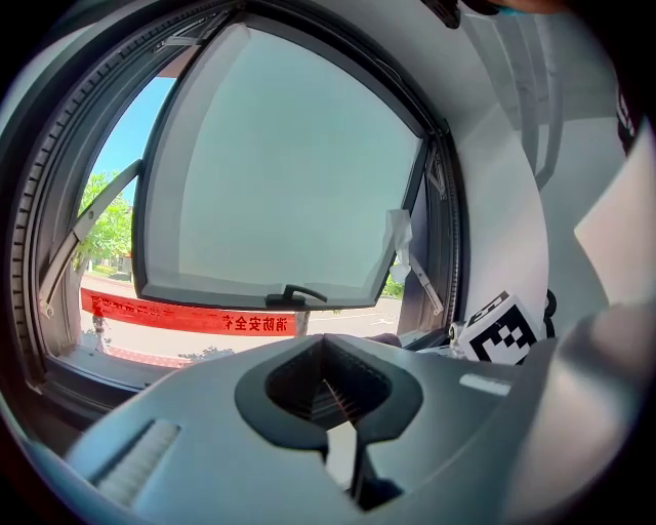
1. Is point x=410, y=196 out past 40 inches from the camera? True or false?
False
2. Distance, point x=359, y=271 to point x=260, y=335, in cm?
~407.4 centimetres
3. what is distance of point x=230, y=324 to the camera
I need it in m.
~3.300 metres
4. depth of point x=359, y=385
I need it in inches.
~2.8 inches
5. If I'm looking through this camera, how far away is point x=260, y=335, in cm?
~366.2 centimetres
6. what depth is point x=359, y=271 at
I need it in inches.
~22.8 inches
